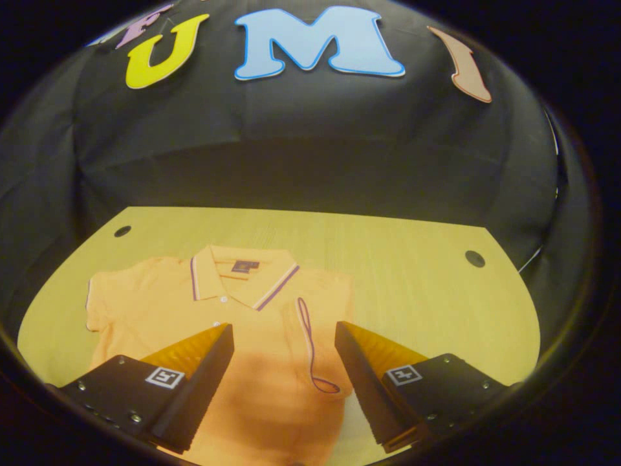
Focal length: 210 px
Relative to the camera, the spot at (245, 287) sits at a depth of 0.263 m.
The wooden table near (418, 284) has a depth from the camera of 0.275 m.
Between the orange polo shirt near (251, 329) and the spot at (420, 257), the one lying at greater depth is the spot at (420, 257).
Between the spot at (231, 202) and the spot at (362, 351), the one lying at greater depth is the spot at (231, 202).
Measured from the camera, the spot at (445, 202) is 0.419 m away.
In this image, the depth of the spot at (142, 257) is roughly 0.299 m.
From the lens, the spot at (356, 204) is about 0.451 m away.
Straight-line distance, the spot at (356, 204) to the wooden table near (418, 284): 0.245 m.
